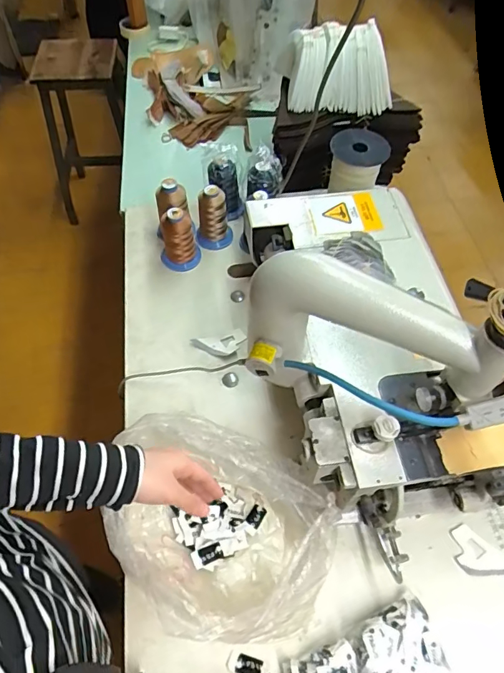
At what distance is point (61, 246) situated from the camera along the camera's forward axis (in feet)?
5.54

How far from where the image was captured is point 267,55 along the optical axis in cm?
103.8

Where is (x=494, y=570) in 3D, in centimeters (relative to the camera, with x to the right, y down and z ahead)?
(29.6, 28.5, 56.0)

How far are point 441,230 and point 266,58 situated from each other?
3.166 ft

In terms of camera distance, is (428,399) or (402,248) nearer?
(428,399)

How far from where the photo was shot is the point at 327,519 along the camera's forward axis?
0.53 m

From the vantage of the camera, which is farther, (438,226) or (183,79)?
(438,226)

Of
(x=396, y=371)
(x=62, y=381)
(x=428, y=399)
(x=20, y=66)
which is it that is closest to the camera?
(x=428, y=399)

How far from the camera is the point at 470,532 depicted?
0.58 metres

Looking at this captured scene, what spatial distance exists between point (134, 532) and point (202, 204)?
1.652 ft

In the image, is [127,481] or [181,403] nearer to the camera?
[127,481]

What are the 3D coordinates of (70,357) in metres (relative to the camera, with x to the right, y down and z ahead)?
(-0.602, 0.069, 1.524)

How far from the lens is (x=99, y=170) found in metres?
1.66

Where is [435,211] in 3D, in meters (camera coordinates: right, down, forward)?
(0.686, -0.464, 1.716)

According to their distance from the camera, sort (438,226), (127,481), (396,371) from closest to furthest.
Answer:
(127,481) → (396,371) → (438,226)

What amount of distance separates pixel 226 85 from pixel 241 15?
0.14m

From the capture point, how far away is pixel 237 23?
102.7 centimetres

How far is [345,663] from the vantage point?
48.6 cm

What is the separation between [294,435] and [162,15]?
1.08m

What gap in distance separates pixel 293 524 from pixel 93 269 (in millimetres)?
1303

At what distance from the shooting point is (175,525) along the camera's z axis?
579 millimetres

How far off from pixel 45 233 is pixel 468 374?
164.0cm

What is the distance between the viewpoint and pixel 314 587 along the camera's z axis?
1.664 ft
